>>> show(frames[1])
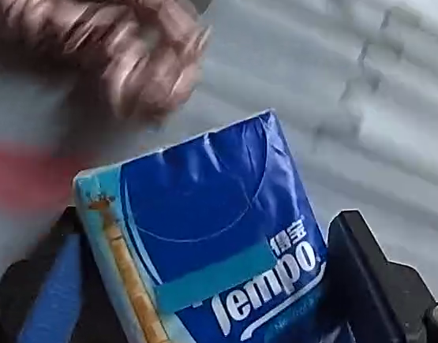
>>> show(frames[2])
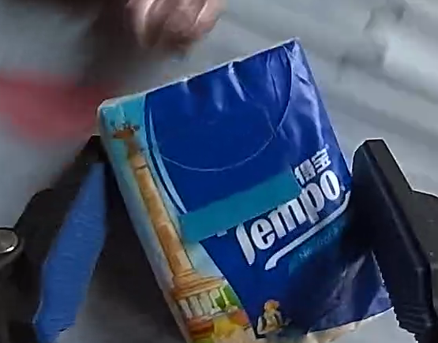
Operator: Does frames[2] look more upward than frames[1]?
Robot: no
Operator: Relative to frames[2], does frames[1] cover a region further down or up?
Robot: up
